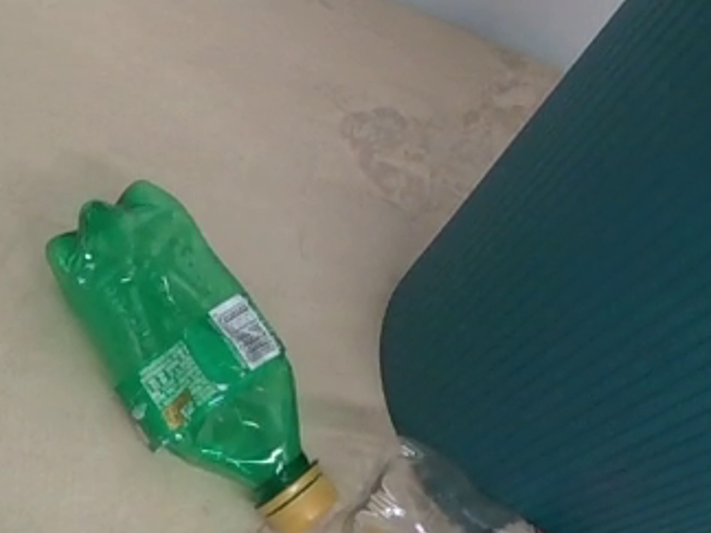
- What size is the green bottle at pixel (194,360) along its longest edge (cm)? Round it.
- 16 centimeters
- Planning a pinch grasp: is the green bottle at pixel (194,360) narrower than the 5 centimeters finger gap? True or false?
- False
